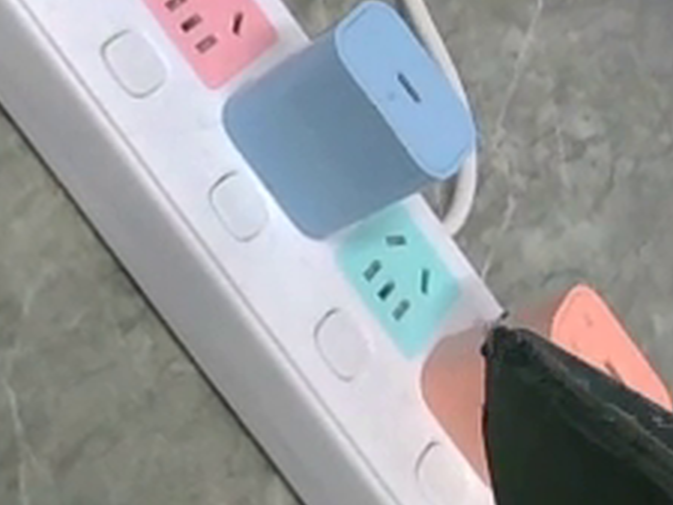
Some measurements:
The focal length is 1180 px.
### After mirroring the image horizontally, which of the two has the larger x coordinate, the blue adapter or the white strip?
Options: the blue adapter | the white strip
the white strip

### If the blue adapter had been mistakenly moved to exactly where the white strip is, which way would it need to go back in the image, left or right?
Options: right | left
right

